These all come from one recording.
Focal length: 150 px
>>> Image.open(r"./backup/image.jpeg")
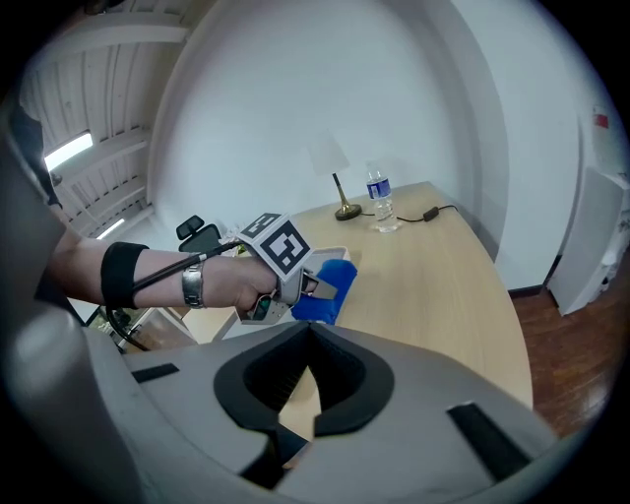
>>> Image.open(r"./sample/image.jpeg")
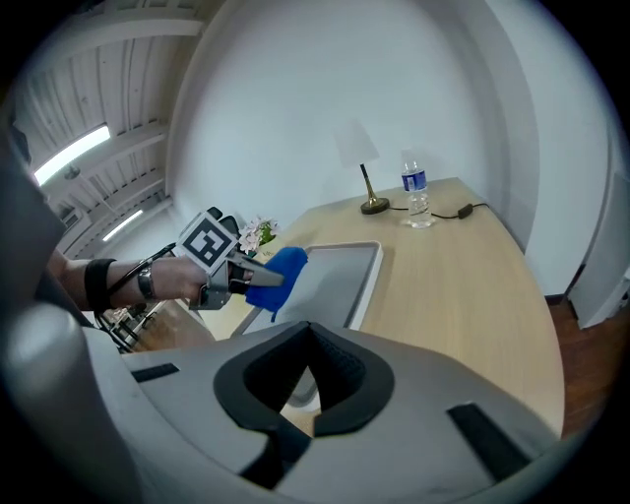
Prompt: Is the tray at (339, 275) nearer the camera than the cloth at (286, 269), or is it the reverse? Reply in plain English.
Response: Of the tray at (339, 275) and the cloth at (286, 269), the lower depth value goes to the cloth.

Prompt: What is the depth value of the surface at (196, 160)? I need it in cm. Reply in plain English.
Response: The distance between the camera and the surface at (196, 160) comes out to 160.9 centimeters.

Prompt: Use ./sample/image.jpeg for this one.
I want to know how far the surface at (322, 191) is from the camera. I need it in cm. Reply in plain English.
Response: The surface at (322, 191) appears at a camera distance of 101.4 centimeters.

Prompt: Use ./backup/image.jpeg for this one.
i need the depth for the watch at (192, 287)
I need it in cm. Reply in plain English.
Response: The z-distance from the camera to the watch at (192, 287) is 14.9 centimeters.

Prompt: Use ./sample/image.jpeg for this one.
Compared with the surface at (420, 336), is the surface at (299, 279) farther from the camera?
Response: yes

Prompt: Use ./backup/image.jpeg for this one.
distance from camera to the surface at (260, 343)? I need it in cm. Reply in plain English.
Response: From where the picture was taken, the surface at (260, 343) is about 7.1 centimeters away.

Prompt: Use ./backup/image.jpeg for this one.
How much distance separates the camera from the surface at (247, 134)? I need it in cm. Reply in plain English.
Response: Looking through the camera, the surface at (247, 134) is about 90.4 centimeters away.

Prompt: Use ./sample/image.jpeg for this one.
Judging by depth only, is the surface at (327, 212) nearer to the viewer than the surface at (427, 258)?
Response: no

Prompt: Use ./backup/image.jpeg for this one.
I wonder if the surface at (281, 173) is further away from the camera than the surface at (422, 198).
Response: yes

